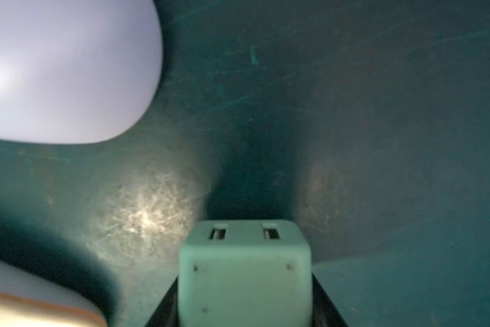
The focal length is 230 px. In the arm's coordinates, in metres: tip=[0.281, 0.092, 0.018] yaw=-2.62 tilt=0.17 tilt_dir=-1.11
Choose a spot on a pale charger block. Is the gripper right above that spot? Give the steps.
Pale charger block: pixel (244, 306)
Going straight down, the gripper lands at: (241, 292)
Error right in the picture ≈ 0.000 m
Error up in the picture ≈ 0.015 m (measured in the arm's xy plane; from this camera angle, the point appears below the landing spot)
Picture right, in the arm's axes = (cos(yaw), sin(yaw)) = (cos(-2.62), sin(-2.62)) = (-0.867, -0.498)
Picture up, in the arm's axes = (-sin(yaw), cos(yaw)) = (0.498, -0.867)
Move = error right · picture right + error up · picture up = 0.000 · (-0.867, -0.498) + 0.015 · (0.498, -0.867) = (0.007, -0.013) m
Goal = tip + move = (0.281, 0.092) + (0.007, -0.013) = (0.288, 0.079) m
Length of the move = √(0.007² + (-0.013)²) = 0.015 m
Lined up (within 0.02 m)? 0.015 < 0.02, so yes
